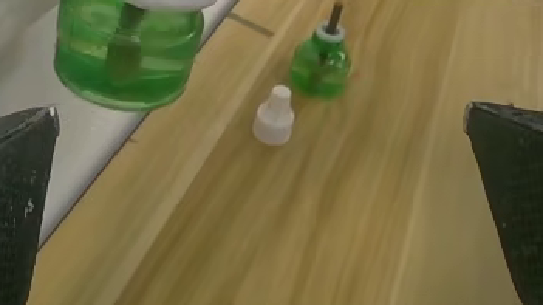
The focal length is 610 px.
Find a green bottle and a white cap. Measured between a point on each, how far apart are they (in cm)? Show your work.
Green bottle: pixel (319, 68), depth: about 44.7 cm
White cap: pixel (274, 118), depth: about 40.7 cm
Offset across the image: about 5.0 cm
Depth offset = 44.7 - 40.7 = 4.0 cm
Straight-line distance = sqrt(offset across the image^2 + depth offset^2) = sqrt(5.0^2 + 4.0^2) = 6.4 cm
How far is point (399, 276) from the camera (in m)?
0.349
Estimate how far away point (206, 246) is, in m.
0.354
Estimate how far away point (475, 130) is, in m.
0.102
